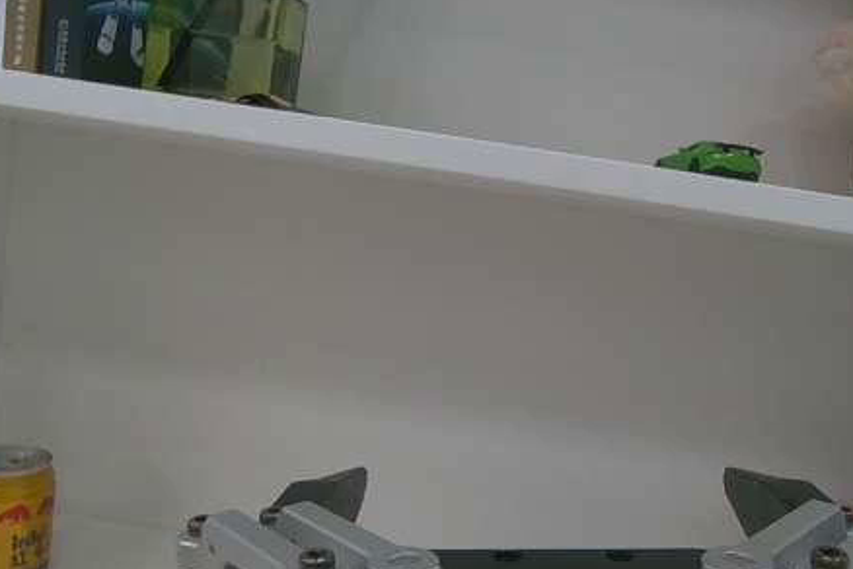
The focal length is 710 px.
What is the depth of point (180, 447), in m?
0.572
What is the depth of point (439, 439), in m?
0.567
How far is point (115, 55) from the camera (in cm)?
41.0
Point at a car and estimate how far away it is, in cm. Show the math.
Position in the image: (709, 160)
Edge pixels: (672, 152), (763, 165)
Apparent span = √((763 - 672)² + (165 - 152)²) = 92 px
Real span ≈ 5.1 cm
Distance from the camera = focal length · real span / apparent span = 710 · 5.1 / 92 = 39.4 cm
